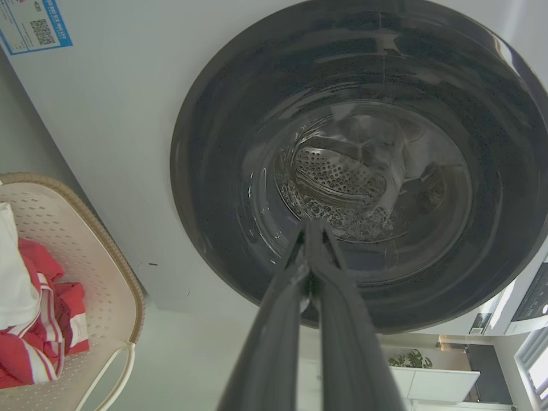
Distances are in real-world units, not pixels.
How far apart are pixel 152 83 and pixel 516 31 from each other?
41.1 centimetres

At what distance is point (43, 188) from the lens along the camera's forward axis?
36.3 centimetres

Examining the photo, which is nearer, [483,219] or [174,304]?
[483,219]

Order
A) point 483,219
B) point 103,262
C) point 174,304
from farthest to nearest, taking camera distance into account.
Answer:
point 174,304, point 103,262, point 483,219

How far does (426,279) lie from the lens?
41.1 cm

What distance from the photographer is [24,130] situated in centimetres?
45.8

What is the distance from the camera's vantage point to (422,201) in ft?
1.253

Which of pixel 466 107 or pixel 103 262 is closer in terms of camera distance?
pixel 466 107

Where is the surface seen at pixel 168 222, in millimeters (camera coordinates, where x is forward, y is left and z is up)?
(492, 176, -29)

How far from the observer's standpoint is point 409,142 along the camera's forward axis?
0.341 meters

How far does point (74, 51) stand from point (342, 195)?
0.404 meters

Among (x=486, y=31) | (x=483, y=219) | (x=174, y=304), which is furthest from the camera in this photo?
(x=174, y=304)

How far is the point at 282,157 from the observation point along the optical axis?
402mm

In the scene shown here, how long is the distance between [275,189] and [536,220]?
1.129 ft

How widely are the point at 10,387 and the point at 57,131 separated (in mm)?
352

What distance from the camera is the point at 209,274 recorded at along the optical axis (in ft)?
1.769

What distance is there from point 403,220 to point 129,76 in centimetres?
42.8

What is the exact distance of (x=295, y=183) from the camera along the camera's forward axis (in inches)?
17.11

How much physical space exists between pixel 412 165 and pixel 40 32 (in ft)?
1.672

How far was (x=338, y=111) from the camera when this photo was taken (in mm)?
344

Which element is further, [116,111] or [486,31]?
[116,111]

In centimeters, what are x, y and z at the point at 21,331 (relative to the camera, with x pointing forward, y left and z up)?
(34.2, 29.8, -15.0)

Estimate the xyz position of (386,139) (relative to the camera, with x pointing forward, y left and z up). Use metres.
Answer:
(0.353, -0.147, 0.087)
